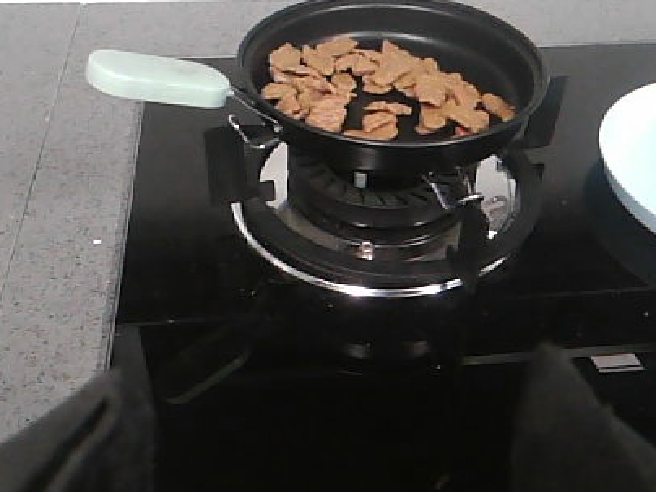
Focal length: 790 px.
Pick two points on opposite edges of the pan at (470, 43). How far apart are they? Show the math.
Physical size ≈ 22.3 cm
Edge pixels: (91, 83), (546, 83)
Size in pixels = 546 - 91 = 455 px
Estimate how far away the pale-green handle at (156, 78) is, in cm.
34.6
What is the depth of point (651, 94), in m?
0.52
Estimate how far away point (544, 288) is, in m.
0.42
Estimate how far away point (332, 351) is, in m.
0.39
